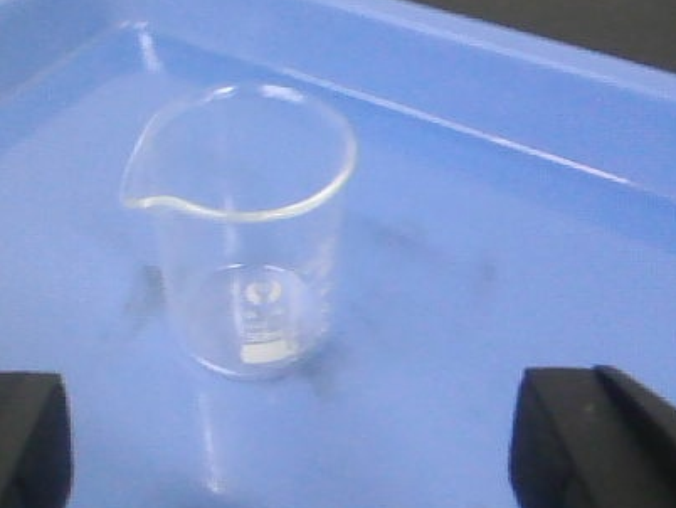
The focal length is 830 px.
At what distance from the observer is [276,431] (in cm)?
20.7

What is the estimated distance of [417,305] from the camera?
9.40 inches

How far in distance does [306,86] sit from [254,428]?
138 mm

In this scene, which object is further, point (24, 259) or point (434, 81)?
point (434, 81)

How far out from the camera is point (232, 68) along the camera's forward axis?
0.30 meters

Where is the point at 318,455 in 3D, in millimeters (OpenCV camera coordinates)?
(-5, 48, 204)

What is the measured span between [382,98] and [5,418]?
0.21m

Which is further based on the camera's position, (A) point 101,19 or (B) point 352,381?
(A) point 101,19

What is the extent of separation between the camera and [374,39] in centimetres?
28.2

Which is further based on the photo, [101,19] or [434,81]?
[101,19]

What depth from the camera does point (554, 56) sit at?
0.26 m

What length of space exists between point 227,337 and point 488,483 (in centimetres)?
7.1

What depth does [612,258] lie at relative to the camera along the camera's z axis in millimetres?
260

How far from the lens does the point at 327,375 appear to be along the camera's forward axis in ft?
0.72

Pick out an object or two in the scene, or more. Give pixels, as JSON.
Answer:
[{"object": "small clear beaker", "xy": [246, 238]}]

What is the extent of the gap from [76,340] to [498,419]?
11.2cm

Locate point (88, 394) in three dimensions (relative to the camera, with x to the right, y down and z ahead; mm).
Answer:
(-63, 35, 210)

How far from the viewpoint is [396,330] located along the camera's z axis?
232 mm
